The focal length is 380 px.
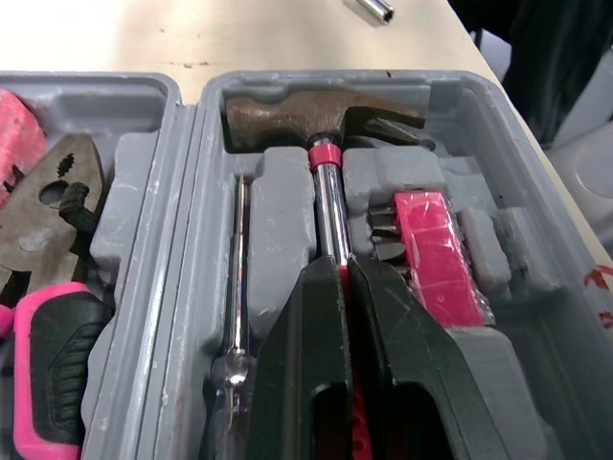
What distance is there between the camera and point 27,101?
138 mm

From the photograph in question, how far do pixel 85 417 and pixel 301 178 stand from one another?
8.3 centimetres

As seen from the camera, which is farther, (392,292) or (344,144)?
(344,144)

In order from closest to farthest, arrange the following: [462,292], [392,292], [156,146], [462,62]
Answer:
1. [392,292]
2. [462,292]
3. [156,146]
4. [462,62]

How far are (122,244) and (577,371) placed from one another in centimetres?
12.4

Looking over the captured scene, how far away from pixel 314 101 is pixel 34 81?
0.350ft

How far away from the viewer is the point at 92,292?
10.4 cm

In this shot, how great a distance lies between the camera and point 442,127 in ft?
0.490

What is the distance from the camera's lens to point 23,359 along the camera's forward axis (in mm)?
85

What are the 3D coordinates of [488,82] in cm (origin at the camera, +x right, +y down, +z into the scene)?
(7.1, -5.9, 14.7)

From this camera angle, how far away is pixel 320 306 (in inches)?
2.92

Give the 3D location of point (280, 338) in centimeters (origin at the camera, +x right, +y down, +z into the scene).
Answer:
(-0.5, 2.0, 7.0)

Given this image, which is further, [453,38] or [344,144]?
[453,38]

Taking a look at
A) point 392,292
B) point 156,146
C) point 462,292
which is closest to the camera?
point 392,292

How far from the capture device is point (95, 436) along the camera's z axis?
75 millimetres

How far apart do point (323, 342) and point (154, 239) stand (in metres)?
0.061

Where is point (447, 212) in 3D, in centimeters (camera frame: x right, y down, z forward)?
(4.2, -0.6, 11.4)

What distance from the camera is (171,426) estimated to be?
78 mm

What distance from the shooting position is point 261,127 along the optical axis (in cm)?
13.6

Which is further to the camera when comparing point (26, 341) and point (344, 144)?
point (344, 144)

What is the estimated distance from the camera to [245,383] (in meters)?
0.088

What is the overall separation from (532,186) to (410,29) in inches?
5.02

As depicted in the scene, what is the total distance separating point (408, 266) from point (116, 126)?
12.2 centimetres
